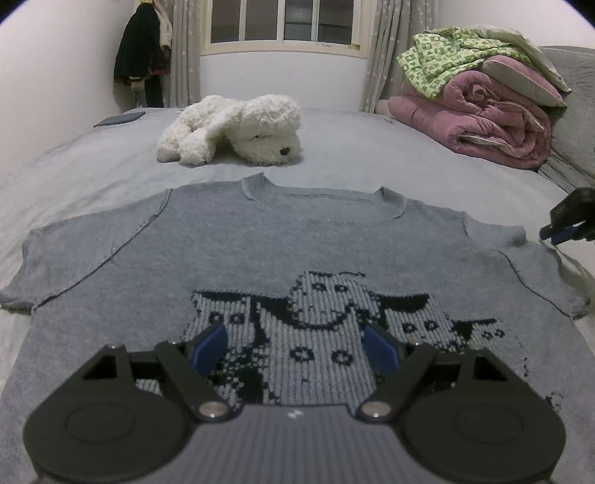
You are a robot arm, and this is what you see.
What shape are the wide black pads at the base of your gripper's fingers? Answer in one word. Round
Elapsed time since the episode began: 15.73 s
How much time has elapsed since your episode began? 15.73 seconds have elapsed since the episode began.
Where along the depth axis is the white plush dog @ [238, 130], counting from the camera in centimetres? Round it. Number only. 40
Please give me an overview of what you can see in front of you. I see a bedroom with a grey top laid out on a pale bed, its front decorated with a black and light grey animal pattern. Behind it are a fluffy white stuffed toy and a pile of folded pink and green bedding. A window with curtains is at the back, and dark clothing hangs to the left.
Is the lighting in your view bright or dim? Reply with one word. Dim
